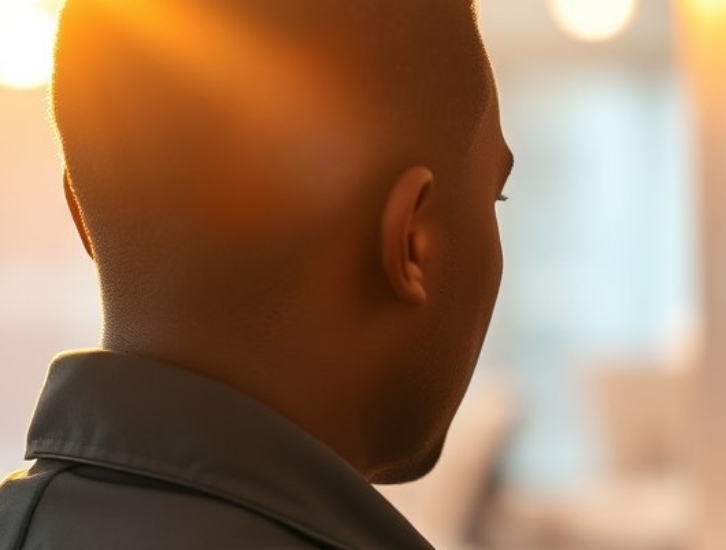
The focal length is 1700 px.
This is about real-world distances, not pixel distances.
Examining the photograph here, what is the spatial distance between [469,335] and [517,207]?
270 inches

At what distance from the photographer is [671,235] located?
8026mm

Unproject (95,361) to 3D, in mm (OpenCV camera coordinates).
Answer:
(-150, 49, 974)

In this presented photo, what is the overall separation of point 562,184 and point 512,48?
2.18 ft

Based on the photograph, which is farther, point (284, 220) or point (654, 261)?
point (654, 261)

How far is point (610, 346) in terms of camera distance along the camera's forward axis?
316 inches

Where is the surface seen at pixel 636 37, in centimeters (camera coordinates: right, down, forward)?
(129, -112, 799)

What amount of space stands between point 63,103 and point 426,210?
0.73ft

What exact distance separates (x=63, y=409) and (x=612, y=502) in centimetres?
597

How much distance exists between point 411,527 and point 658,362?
21.9 feet

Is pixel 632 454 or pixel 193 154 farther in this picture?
pixel 632 454

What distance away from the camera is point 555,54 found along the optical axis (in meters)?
7.93

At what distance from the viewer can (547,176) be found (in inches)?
311

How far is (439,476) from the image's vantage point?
6.55 m

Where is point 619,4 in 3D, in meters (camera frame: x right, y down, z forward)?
(1.13, -1.18, 7.46)

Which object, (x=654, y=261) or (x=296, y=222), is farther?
(x=654, y=261)

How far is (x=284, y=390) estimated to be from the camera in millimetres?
965

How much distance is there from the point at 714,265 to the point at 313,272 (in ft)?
5.27

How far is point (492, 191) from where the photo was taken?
103cm

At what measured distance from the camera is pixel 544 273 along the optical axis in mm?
7808

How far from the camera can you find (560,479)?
26.1ft
